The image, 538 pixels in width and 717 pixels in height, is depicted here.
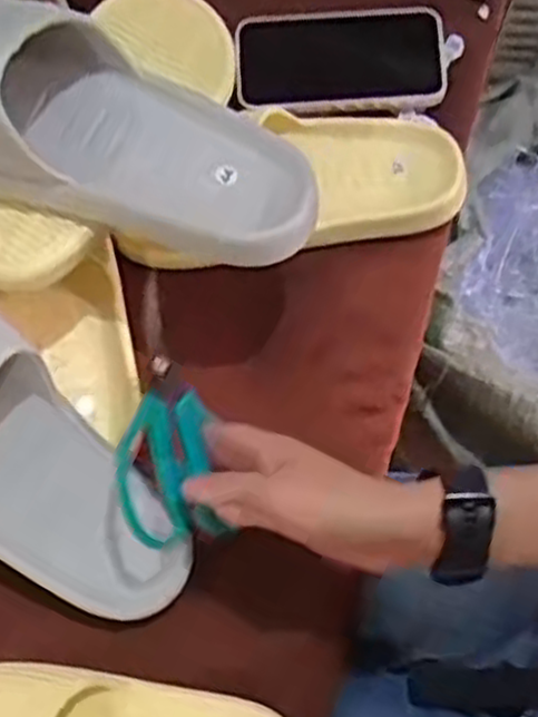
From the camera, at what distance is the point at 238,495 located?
0.422 meters

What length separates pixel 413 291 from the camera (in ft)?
1.965

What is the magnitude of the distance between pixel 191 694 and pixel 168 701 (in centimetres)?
1.4

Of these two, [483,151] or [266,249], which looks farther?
[483,151]

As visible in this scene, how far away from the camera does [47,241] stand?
494mm

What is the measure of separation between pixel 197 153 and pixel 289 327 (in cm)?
12.7

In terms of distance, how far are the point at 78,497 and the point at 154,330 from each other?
11.2cm

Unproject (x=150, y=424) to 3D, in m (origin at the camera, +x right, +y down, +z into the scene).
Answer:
(-0.068, 0.041, 0.483)

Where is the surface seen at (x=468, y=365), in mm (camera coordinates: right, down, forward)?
(199, 11, 831)

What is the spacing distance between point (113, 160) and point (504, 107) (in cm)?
61.7

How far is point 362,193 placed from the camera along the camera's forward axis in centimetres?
60.1

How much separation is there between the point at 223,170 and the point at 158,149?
1.52 inches

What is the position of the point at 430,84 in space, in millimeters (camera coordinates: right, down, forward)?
(116, -188, 634)

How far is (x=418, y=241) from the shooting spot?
1.958 ft

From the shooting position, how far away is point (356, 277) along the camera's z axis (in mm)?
592

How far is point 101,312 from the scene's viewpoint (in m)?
0.577

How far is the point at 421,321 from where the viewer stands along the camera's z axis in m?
0.602

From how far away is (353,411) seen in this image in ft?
1.862

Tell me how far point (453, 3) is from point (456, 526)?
431 millimetres
